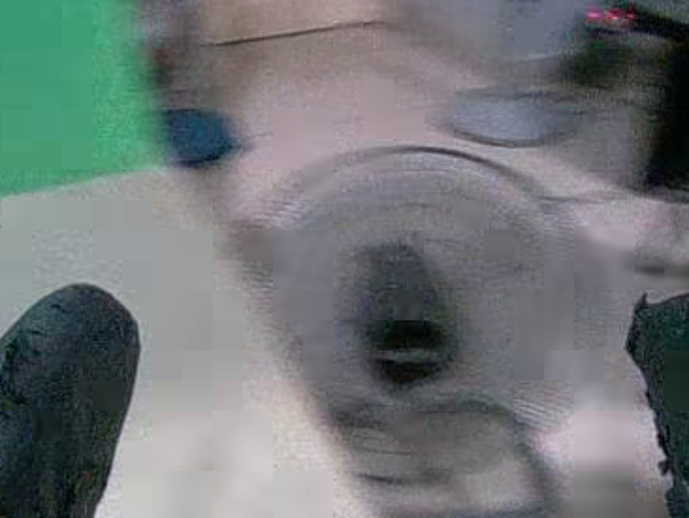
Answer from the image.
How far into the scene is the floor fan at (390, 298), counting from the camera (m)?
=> 0.921 meters.
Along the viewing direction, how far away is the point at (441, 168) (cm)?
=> 81.7 centimeters.
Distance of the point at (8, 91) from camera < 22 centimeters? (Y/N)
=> N.
